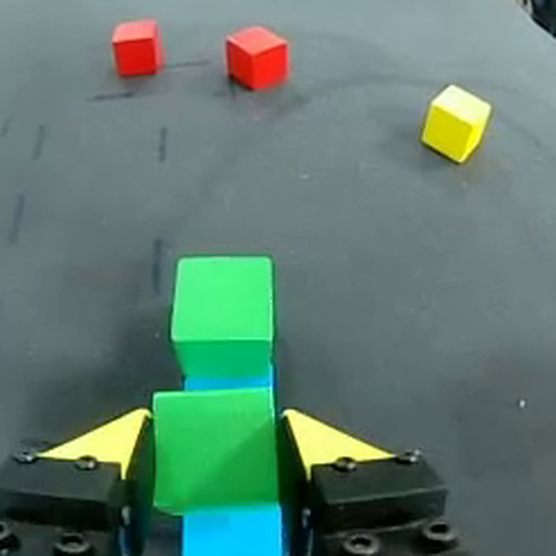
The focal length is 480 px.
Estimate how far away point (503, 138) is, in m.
0.272
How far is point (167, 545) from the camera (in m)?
0.148
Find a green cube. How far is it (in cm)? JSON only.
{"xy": [217, 440], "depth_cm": 10.5}
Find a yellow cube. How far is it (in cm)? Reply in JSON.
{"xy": [455, 124], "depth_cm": 24.5}
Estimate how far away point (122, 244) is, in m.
0.237
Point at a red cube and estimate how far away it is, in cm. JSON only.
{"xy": [255, 52], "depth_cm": 28.9}
